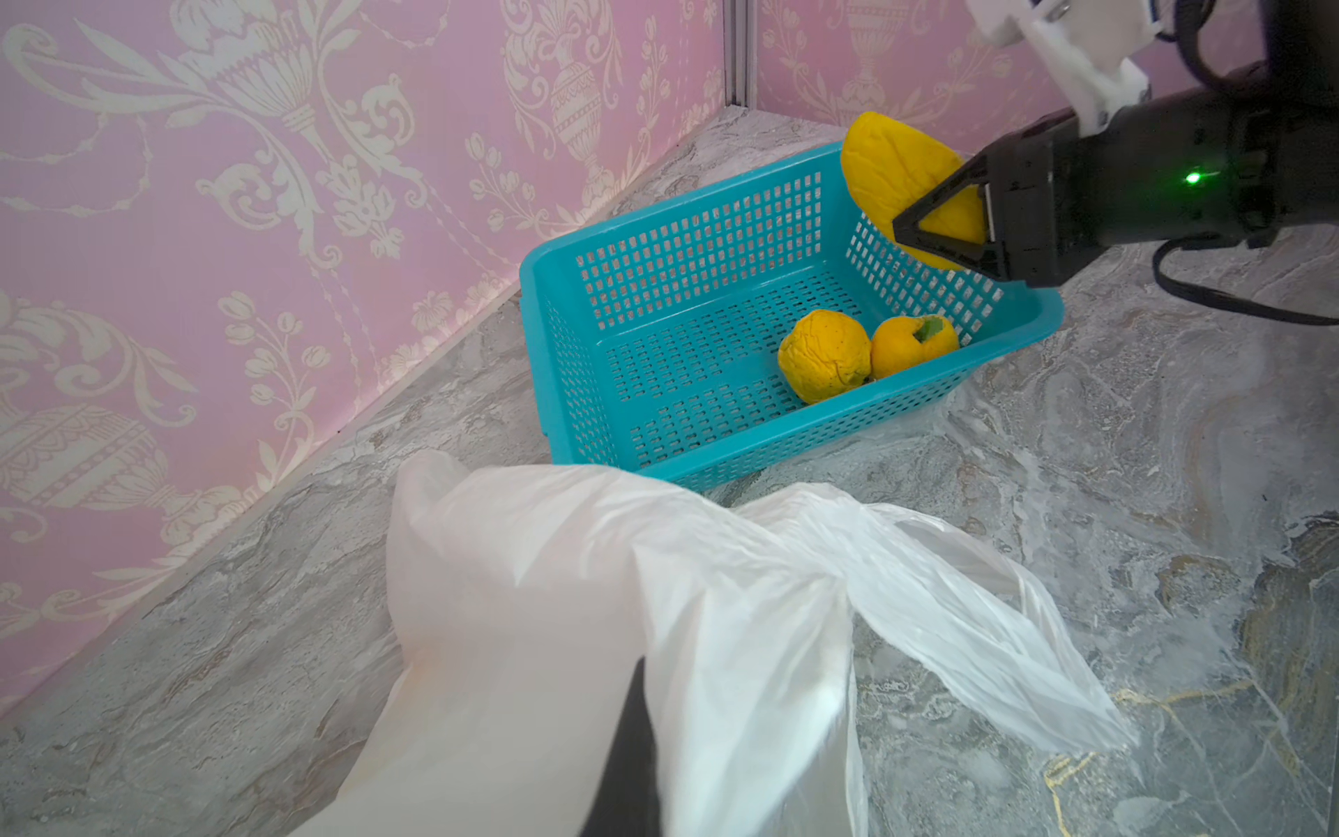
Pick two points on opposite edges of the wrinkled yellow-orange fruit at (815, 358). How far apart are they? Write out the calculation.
Actual size ≈ 7.2 cm
Edge pixels: (783, 375), (865, 334)
Apparent size = √((865 − 783)² + (375 − 334)²) = 92 px
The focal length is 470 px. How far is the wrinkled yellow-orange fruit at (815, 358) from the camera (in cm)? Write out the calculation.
Depth = focal length × actual size ÷ apparent size = 470 × 7.2 ÷ 92 = 36.8 cm
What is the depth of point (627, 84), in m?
0.617
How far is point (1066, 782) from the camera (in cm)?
26.1
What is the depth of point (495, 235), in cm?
56.1
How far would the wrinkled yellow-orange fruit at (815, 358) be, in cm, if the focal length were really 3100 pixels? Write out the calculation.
Depth = focal length × actual size ÷ apparent size = 3100 × 7.2 ÷ 92 = 242.6 cm
